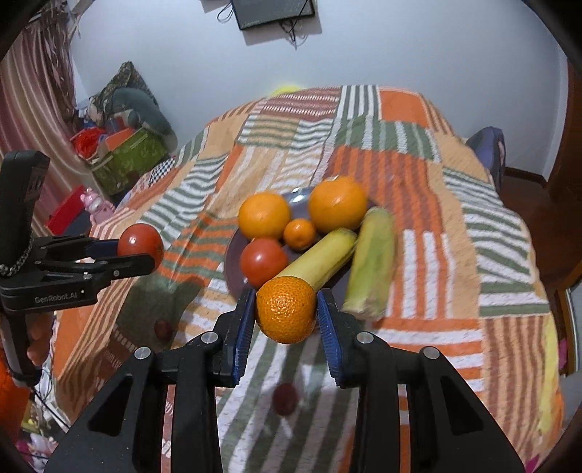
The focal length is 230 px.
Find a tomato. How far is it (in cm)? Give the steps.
Location: (263, 258)
Edges: (242, 273), (281, 246)
Size in pixels = sqrt((281 - 242)**2 + (273 - 246)**2) = 47 px
Physical size ~ 4.6 cm
Depth = focal length * physical size / size in pixels = 230 * 4.6 / 47 = 22.5 cm
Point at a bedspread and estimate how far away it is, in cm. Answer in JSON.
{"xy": [467, 293], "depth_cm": 16.3}
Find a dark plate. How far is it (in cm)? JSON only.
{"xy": [298, 196], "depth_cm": 29.4}
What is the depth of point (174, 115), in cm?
125.4
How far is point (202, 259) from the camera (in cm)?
27.8
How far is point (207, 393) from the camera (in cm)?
5.3
